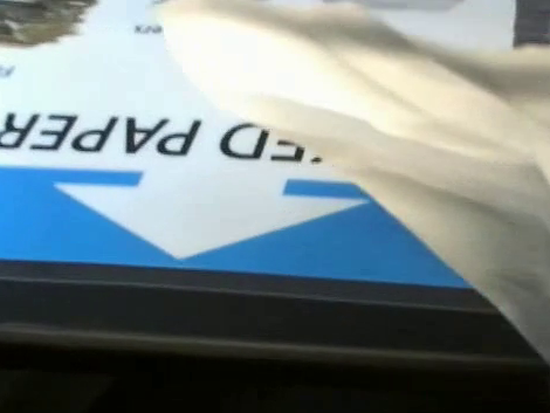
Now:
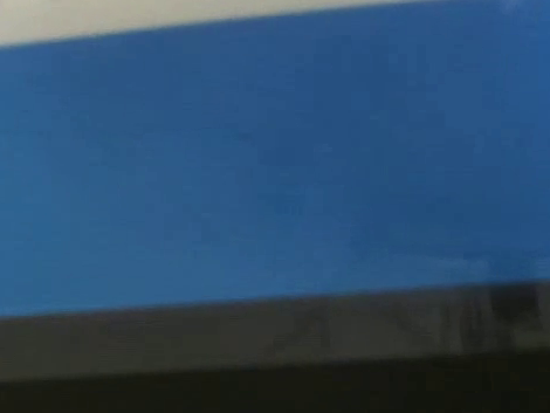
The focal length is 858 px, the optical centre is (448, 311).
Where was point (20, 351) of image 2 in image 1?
[412, 298]
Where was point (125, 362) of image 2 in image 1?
[458, 307]
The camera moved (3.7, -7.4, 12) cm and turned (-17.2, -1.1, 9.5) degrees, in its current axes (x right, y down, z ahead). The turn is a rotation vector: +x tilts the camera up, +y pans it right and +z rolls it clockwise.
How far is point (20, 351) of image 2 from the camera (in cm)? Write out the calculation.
In image 1: (412, 298)
Lens distortion: small
Without the rotation = (412, 298) rotated by (17.2, 1.1, -9.5) degrees = (403, 38)
Disparity in x = 403 - 20 = 383 px
Pixels from centre = 403 - 448 = -45 px
Depth = (focal length · move right - pixels from centre · move ahead) / disparity = (858 · 3.7 - (-45) · 12) / 383 = (3174.6 - (-540)) / 383 = 3714.6 / 383 = 9.7 cm
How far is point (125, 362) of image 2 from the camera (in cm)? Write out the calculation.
In image 1: (458, 307)
Lens distortion: small
Without the rotation = (458, 307) rotated by (17.2, 1.1, -9.5) degrees = (452, 39)
Disparity in x = 452 - 125 = 327 px
Pixels from centre = 452 - 448 = 4 px
Depth = (focal length · move right - pixels from centre · move ahead) / disparity = (858 · 3.7 - 4 · 12) / 327 = (3174.6 - 48) / 327 = 3126.6 / 327 = 9.6 cm
